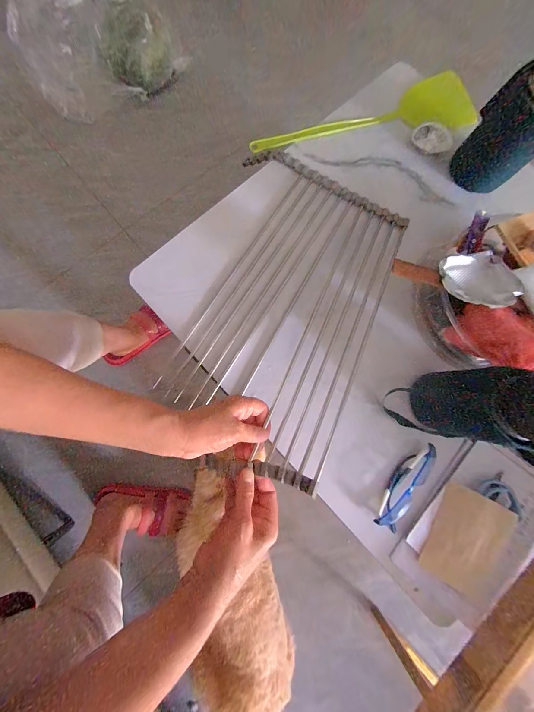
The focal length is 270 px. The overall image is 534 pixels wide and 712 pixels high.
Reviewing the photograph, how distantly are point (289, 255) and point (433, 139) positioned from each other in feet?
1.21

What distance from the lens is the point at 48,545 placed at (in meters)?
0.65

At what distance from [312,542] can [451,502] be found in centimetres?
47.4

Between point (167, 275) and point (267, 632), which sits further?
point (267, 632)

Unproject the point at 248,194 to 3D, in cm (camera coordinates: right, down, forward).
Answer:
(-3.5, -29.2, 45.5)

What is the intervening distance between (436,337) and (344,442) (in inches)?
8.88

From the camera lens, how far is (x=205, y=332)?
16.68 inches

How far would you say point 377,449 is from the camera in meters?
0.42

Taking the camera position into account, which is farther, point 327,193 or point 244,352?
point 327,193

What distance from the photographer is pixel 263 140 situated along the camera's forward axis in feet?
1.57

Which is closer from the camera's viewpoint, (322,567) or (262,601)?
(262,601)

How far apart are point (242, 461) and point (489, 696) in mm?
398

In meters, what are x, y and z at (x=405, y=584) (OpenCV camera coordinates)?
(0.197, 0.325, 0.412)

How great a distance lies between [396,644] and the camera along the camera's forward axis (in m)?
0.71

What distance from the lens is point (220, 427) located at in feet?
0.94

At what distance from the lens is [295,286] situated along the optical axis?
1.435 ft

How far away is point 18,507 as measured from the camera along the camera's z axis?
65.7cm

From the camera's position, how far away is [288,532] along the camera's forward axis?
744mm

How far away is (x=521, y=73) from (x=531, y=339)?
0.38 m

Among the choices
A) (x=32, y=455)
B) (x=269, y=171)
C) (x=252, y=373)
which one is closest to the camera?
(x=252, y=373)

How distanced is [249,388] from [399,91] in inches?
28.05

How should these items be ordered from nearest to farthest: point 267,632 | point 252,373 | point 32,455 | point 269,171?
point 252,373, point 269,171, point 267,632, point 32,455

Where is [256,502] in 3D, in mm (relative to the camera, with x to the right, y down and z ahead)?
(-14, 176, 335)
